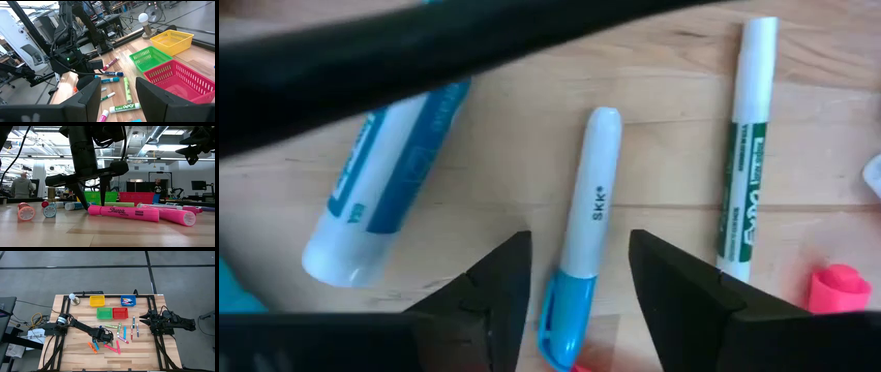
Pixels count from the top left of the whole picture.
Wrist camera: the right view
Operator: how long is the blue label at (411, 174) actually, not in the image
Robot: 3.6 centimeters.
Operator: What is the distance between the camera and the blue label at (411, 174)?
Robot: Approximately 7.2 centimeters.
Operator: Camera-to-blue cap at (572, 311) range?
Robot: Approximately 9.0 centimeters.
